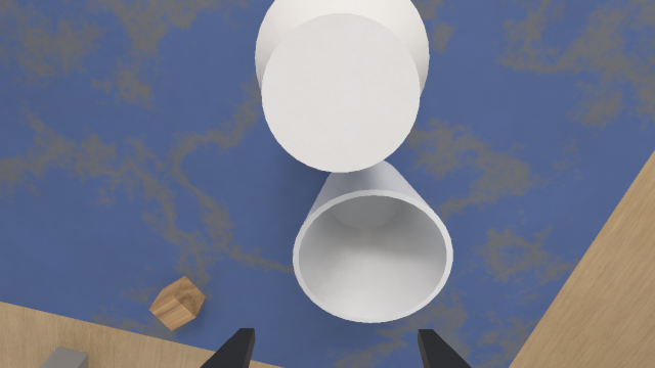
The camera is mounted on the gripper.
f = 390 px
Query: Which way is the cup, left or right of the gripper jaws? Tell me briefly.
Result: Should be right.
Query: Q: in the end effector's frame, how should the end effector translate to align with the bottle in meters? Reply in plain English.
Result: 0.000 m to the right and 0.087 m up to line up with the bottle.
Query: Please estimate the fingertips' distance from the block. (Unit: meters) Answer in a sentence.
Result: The gap is 0.196 m.
